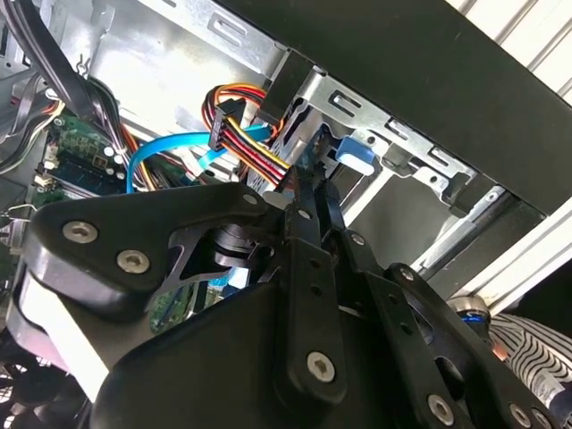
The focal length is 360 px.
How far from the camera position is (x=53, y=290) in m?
0.067

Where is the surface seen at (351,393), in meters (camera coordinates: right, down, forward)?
(0.013, 0.035, 0.069)

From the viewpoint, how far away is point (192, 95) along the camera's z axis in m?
0.292

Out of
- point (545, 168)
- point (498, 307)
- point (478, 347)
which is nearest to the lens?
point (478, 347)

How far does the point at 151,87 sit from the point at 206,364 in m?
0.277

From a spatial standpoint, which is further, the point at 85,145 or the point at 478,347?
the point at 85,145

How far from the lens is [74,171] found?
0.949 ft

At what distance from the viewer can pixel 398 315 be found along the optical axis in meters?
0.087

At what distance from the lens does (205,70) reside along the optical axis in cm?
28.1

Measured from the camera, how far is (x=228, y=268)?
4.27 inches

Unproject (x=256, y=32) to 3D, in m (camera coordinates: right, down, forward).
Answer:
(-0.009, -0.057, 0.112)

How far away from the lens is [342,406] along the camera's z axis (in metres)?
0.066

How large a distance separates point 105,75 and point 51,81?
13.2cm

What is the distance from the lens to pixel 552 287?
0.715 meters

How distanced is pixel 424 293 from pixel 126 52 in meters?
0.275

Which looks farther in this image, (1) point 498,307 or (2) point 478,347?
(1) point 498,307

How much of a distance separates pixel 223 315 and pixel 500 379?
0.069 m

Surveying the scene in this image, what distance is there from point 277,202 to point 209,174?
0.684 ft

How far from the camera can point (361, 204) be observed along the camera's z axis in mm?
170

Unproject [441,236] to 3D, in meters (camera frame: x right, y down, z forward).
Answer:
(0.074, 0.011, 0.168)

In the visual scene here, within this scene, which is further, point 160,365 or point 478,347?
point 478,347

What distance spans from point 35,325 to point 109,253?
2.5cm

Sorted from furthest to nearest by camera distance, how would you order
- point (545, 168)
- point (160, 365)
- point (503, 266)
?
point (503, 266) → point (545, 168) → point (160, 365)
